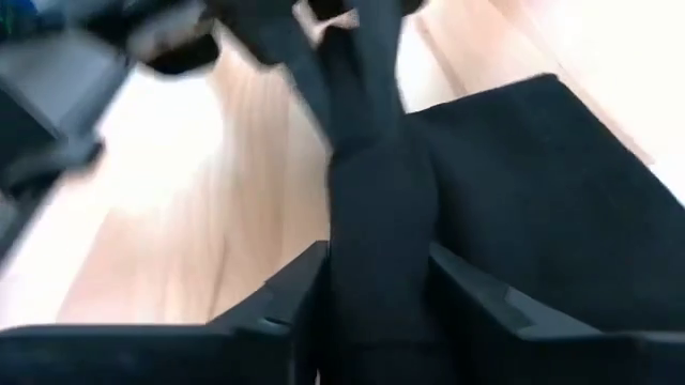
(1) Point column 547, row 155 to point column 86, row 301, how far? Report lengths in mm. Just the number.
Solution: 190
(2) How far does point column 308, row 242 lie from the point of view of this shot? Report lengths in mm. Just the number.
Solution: 134
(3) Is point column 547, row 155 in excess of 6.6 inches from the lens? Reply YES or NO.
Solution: NO
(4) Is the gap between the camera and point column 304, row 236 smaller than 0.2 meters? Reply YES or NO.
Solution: YES
